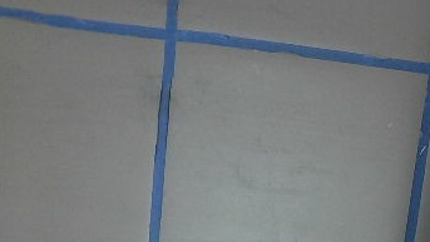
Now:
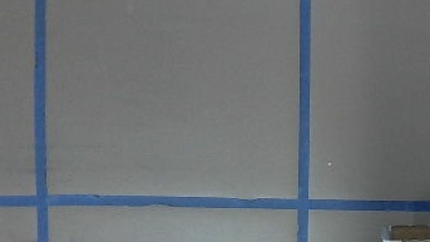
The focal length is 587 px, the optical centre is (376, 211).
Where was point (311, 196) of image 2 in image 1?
out of view
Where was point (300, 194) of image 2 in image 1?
out of view
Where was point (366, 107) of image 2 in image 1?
out of view
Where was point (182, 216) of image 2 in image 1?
[310, 67]
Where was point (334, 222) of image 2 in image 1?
out of view
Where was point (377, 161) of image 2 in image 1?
out of view
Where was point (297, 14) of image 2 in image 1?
out of view
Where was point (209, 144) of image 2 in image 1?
out of view
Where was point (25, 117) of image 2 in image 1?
out of view
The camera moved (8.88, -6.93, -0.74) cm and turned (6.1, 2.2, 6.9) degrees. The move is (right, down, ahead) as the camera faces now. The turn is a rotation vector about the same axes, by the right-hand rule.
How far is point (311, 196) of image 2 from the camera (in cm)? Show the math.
Match in image 1: out of view, so can't triangulate
Depth by eye ≈ 55.2 cm
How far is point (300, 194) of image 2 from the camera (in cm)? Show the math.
Match in image 1: out of view, so can't triangulate
Depth by eye ≈ 55.1 cm
